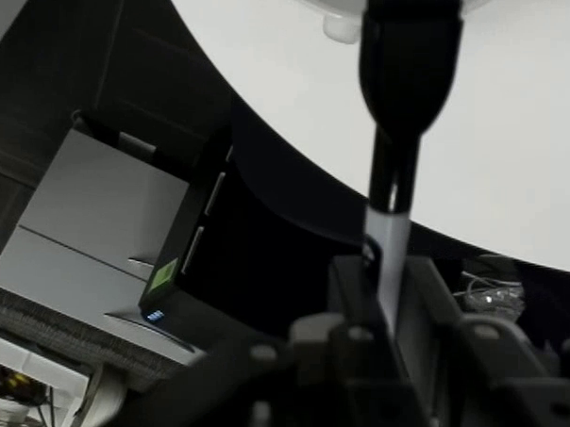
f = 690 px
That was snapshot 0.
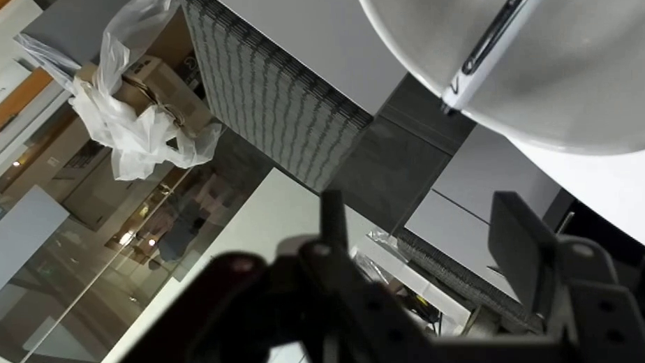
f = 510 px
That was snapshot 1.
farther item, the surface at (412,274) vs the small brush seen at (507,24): surface at (412,274)
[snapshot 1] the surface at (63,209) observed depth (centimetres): 265.4
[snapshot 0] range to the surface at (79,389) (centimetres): 161.8
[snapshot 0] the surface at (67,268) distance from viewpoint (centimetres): 161.8
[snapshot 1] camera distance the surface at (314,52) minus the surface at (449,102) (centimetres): 81.6
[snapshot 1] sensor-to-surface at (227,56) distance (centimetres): 117.6
